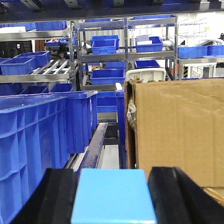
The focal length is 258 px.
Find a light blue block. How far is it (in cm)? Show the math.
Position in the image: (114, 209)
Opposite edges: (73, 209), (153, 209)
Span in the image = 153 − 73 = 80 px
True span ≈ 2.7 cm
Depth = focal length × true span ÷ span in the image = 258 × 2.7 ÷ 80 = 8.7 cm
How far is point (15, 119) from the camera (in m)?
0.31
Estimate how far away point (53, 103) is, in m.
0.50
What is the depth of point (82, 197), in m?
0.09
